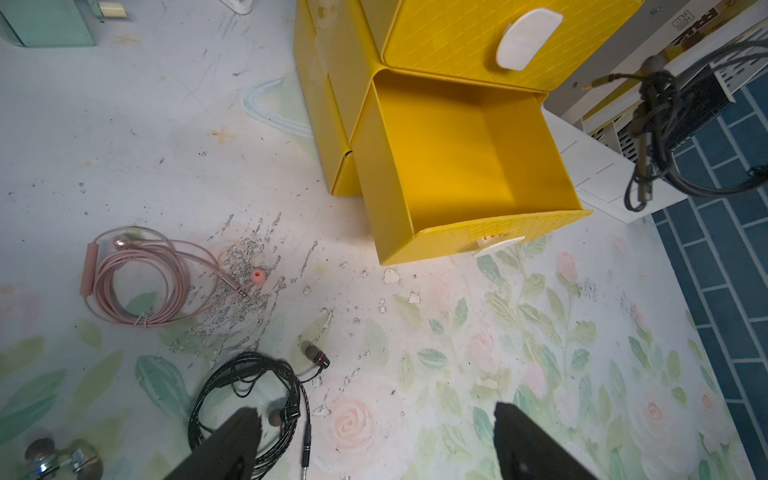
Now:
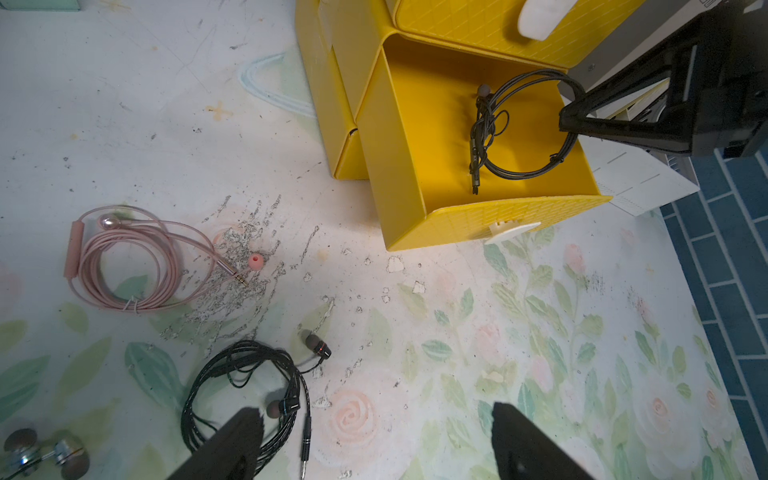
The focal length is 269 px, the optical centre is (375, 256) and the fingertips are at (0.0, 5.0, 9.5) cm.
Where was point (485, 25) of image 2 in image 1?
[466, 58]
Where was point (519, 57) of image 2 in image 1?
[500, 84]
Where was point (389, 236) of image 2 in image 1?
[381, 252]
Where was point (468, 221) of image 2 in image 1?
[455, 237]
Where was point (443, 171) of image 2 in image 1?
[433, 189]
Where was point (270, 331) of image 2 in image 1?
[271, 342]
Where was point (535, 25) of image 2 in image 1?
[512, 58]
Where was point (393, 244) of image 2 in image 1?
[386, 259]
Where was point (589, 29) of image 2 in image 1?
[564, 58]
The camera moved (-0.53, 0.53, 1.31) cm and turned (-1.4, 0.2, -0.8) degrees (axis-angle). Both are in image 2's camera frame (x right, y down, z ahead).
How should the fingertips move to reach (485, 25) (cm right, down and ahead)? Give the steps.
Match in image 1: (466, 58)
Lens distortion: small
Corrected for the turn = (466, 58) rotated by (1.4, -0.2, 0.8) degrees = (469, 49)
Disparity in y = 49 − 25 = 24 px
Pixels from centre = 49 − 256 = -207 px
Depth = (focal length × move down − pixels from centre × move ahead) / disparity = (269 × 0.53 − (-207) × 1.31) / 24 = (142.57 − (-271.17)) / 24 = 413.74 / 24 = 17.2 cm
Right of the camera ≈ 7.0 cm
Down from the camera ≈ -13.9 cm
From the fingertips = (right, down, depth) − fingertips = (7.0, -13.9, 17.2) − (0.0, 5.0, 9.5) = (7.0, -18.9, 7.7) cm
Between the fingers? no
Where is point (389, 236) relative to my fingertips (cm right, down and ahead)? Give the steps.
Match in image 1: (381, 252)
Lens distortion: small, but non-square pixels can throw off triangulation
Depth by eye ≈ 19.3 cm
Right of the camera = (x − centre x) × depth / focal length = (389 − 375) × 19.3 / 269 = 1.0 cm
Down from the camera = (y − centre y) × depth / focal length = (236 − 256) × 19.3 / 269 = -1.4 cm
From the fingertips = (right, down, depth) − fingertips = (1.0, -1.4, 19.3) − (0.0, 5.0, 9.5) = (1.0, -6.4, 9.8) cm
Between the fingers? no
